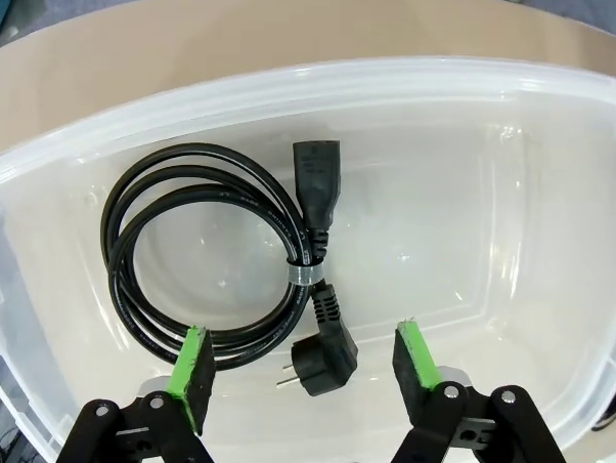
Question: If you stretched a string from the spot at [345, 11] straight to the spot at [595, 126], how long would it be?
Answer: 14.5 cm.

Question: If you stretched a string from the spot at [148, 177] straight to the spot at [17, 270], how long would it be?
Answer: 8.9 cm.

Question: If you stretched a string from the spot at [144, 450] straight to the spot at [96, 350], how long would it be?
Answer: 15.4 cm.

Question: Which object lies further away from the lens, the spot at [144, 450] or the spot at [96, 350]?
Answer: The spot at [96, 350].

